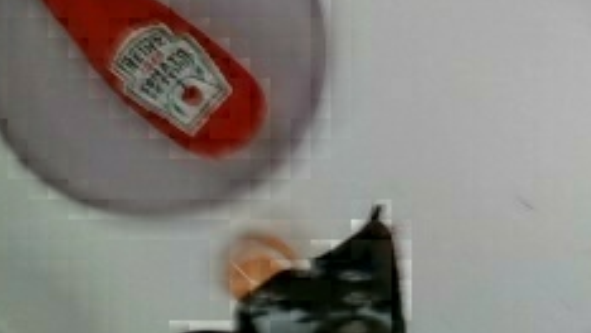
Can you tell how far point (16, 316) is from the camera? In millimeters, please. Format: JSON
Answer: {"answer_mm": 612}
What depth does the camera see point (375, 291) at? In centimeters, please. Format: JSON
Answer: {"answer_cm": 12.5}
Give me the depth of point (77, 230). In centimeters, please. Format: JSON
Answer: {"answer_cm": 60.4}
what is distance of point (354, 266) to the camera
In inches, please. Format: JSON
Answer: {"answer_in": 5.3}
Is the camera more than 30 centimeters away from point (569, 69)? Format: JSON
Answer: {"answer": true}
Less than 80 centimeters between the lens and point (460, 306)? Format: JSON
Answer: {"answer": true}
